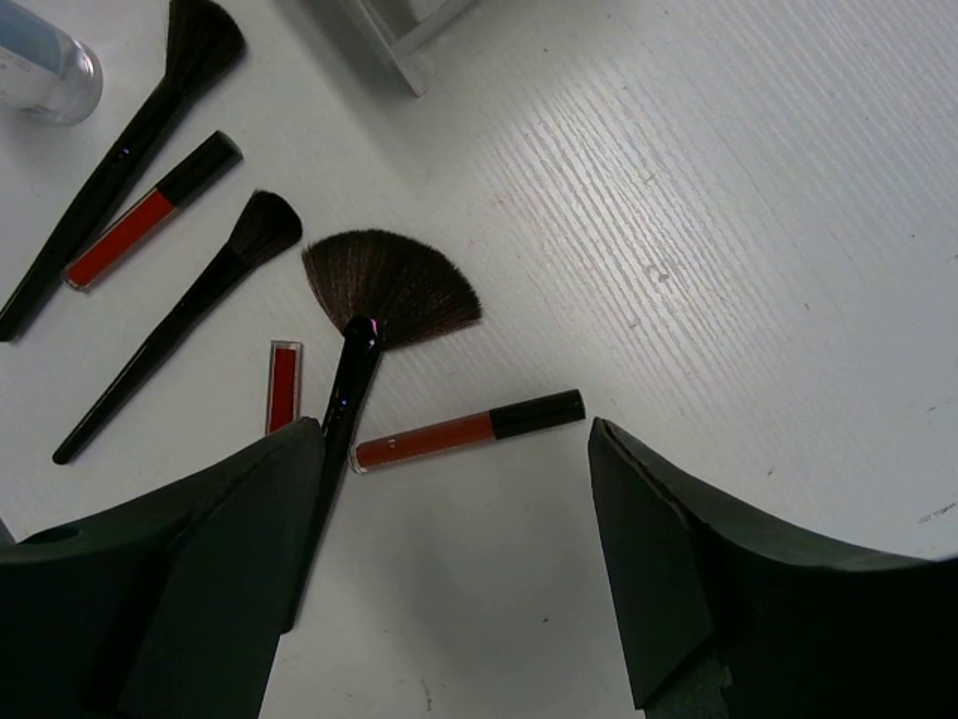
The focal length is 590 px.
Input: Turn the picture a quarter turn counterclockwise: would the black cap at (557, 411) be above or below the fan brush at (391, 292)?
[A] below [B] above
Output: [B]
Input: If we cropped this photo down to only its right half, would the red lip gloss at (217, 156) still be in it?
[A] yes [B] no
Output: [B]
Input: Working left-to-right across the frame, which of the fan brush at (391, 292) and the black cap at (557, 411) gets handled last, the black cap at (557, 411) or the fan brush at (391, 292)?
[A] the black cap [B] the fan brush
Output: [A]
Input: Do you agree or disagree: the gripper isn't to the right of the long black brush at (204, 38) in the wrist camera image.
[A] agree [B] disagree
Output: [B]
